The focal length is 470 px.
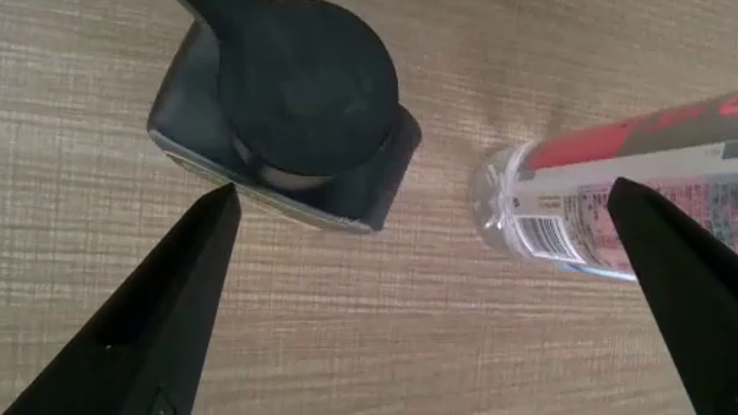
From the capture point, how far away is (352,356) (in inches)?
8.73

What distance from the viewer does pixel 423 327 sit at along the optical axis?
0.756 feet

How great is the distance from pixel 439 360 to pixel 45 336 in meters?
0.172

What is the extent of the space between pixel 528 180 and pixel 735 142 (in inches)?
3.20

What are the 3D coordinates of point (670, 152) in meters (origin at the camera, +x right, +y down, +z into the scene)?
(0.079, -0.014, 0.121)

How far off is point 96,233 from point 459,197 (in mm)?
162

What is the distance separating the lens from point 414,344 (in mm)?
229

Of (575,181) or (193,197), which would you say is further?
(193,197)

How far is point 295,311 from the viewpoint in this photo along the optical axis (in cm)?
21.6

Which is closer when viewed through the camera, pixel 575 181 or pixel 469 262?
pixel 575 181

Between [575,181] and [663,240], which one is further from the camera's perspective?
[575,181]

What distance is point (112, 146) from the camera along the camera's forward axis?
0.198 meters

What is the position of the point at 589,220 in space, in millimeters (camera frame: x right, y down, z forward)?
(71, 4, 148)

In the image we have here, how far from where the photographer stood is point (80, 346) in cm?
7.6

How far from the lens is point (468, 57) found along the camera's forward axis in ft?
0.771

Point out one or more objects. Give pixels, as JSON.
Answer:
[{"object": "black pump bottle", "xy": [294, 107]}, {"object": "clear bottle", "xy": [676, 178]}]

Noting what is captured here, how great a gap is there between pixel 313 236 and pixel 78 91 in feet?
0.367

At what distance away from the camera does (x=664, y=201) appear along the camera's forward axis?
0.355ft
